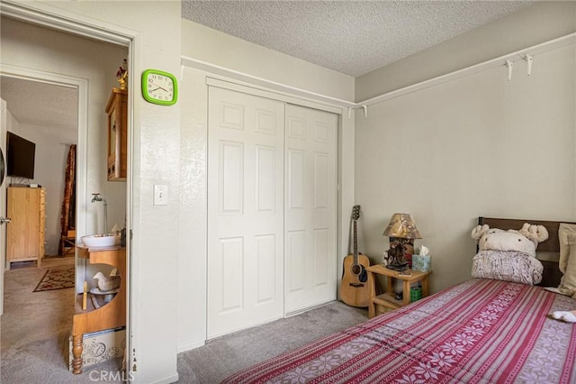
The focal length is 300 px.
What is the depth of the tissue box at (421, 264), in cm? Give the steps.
Edges: (412, 263), (431, 263)
Actual span ≈ 16.5 cm
Apparent span = 431 − 412 = 19 px
Depth = focal length × actual span ÷ apparent span = 300 × 16.5 ÷ 19 = 260.5 cm
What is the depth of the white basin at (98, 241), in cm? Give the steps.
Edges: (81, 242), (119, 240)
Actual span ≈ 25.8 cm
Apparent span = √((119 − 81)² + (242 − 240)²) = 38 px
Depth = focal length × actual span ÷ apparent span = 300 × 25.8 ÷ 38 = 203.7 cm
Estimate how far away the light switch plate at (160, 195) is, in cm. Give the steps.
Edges: (160, 184), (160, 205)
Actual span ≈ 12.6 cm
Apparent span = 205 − 184 = 21 px
Depth = focal length × actual span ÷ apparent span = 300 × 12.6 ÷ 21 = 180.0 cm
